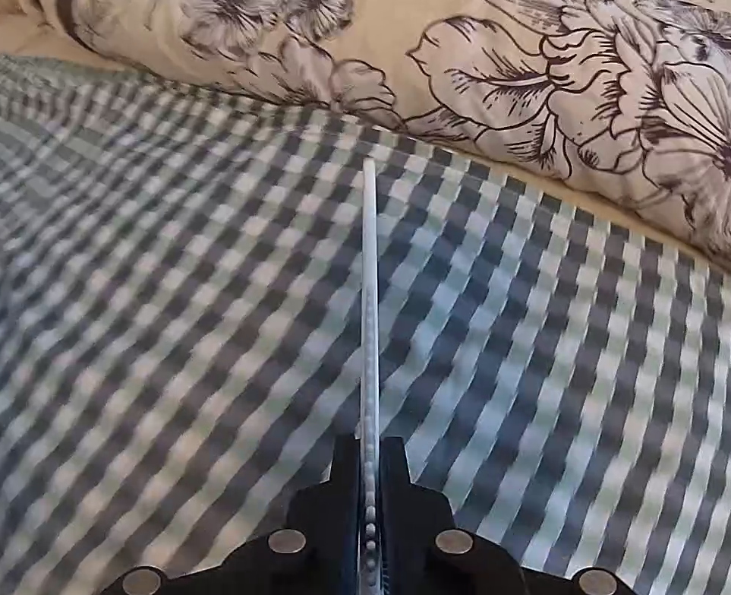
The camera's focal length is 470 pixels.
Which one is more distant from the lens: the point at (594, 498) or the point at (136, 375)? the point at (136, 375)
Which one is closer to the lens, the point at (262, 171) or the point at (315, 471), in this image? the point at (315, 471)
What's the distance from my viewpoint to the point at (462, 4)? 7 inches
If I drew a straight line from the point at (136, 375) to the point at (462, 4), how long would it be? 9 inches
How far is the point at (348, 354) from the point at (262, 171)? 4 inches
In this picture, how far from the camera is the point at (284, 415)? 7 inches
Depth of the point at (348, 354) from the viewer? 7 inches
